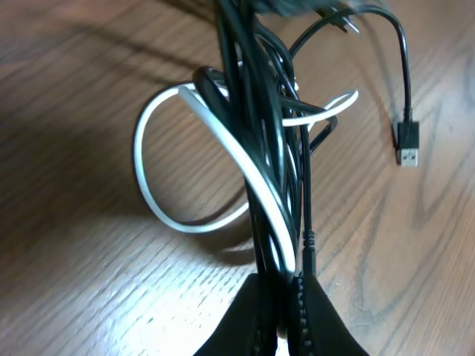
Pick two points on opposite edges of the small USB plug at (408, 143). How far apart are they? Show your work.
True span ≈ 3.4 cm
Edge pixels: (408, 121), (408, 165)
Span in the image = 165 - 121 = 44 px
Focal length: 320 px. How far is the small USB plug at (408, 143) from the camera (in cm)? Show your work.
Depth = focal length × true span / span in the image = 320 × 3.4 / 44 = 24.7 cm
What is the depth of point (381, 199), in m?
0.23
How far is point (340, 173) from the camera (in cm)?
21.1
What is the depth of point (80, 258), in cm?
12.6
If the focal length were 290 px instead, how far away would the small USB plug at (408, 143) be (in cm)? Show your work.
Depth = focal length × true span / span in the image = 290 × 3.4 / 44 = 22.4 cm
